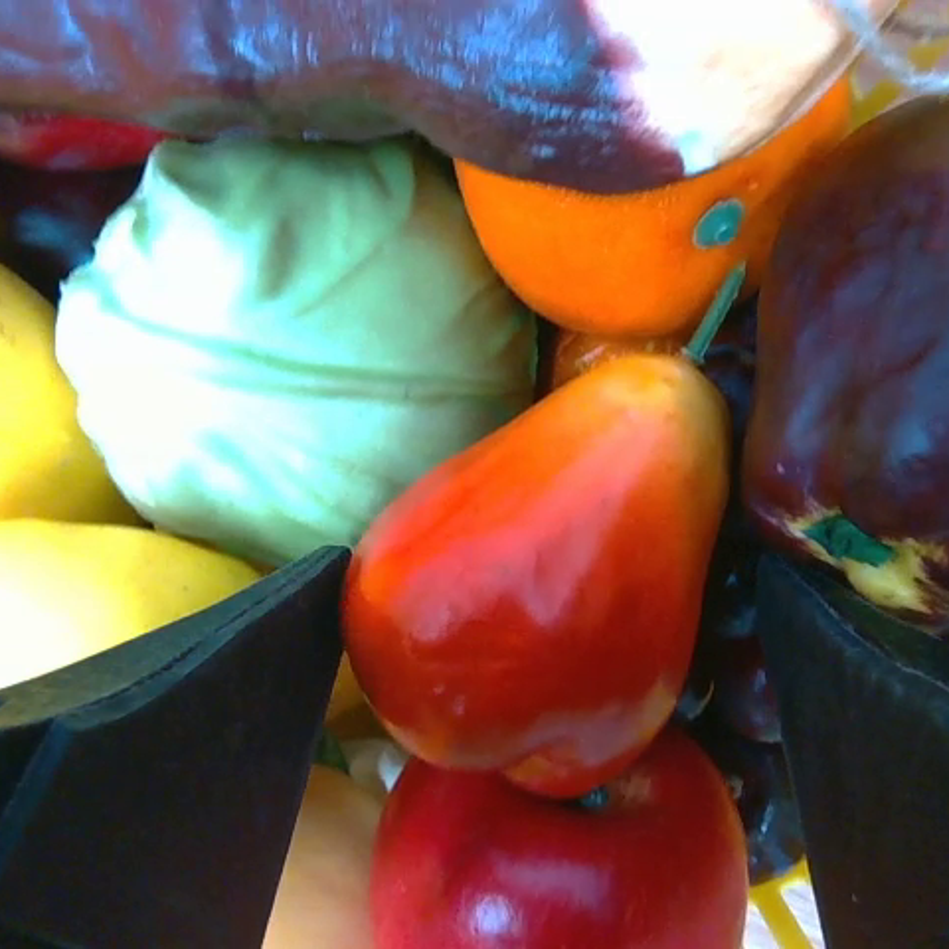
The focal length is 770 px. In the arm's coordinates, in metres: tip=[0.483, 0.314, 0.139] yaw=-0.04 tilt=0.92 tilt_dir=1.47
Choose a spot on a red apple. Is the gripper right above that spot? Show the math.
Red apple: pixel (483, 864)
Going straight down, the gripper lands at: (552, 570)
Offset right in the image ~ -0.013 m
Offset up in the image ~ -0.054 m
Image right, in the arm's axes = (cos(yaw), sin(yaw)) = (cos(-0.04), sin(-0.04)) = (0.999, -0.040)
Image up, in the arm's axes = (-sin(yaw), cos(yaw)) = (0.040, 0.999)
Move = offset right * image right + offset up * image up = -0.013 * (0.999, -0.040) + (-0.054) * (0.040, 0.999) = (-0.015, -0.053) m
New position = tip + move = (0.483, 0.314) + (-0.015, -0.053) = (0.468, 0.261) m
Length of the move = sqrt((-0.015)**2 + (-0.053)**2) = 0.055 m
Lined up (within 0.02 m)? 0.055 >= 0.02, so no
